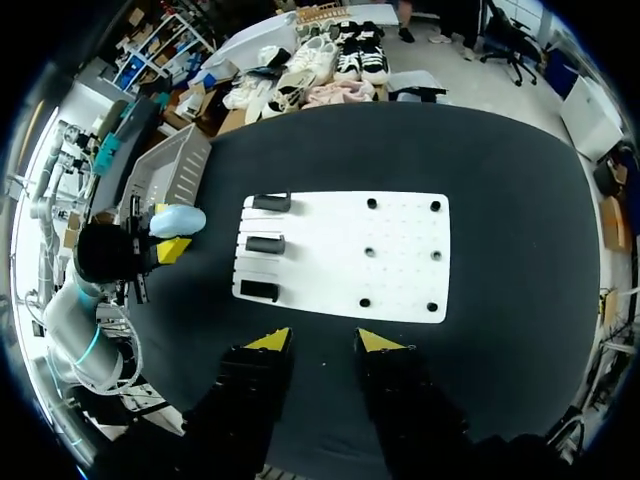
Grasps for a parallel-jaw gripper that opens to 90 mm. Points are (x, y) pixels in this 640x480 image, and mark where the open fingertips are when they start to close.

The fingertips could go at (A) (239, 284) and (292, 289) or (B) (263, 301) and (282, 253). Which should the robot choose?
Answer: A

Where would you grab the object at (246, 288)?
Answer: [[262, 304], [265, 274]]

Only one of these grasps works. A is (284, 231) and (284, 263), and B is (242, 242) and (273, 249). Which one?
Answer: A

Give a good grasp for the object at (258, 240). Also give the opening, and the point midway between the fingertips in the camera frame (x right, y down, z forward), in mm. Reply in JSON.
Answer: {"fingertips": [[270, 262], [274, 232]], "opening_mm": 42, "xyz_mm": [-72, -6, 283]}

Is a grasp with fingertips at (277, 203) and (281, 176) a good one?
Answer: No

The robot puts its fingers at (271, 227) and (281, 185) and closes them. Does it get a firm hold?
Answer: Yes

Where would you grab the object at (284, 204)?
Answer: [[274, 219], [279, 192]]

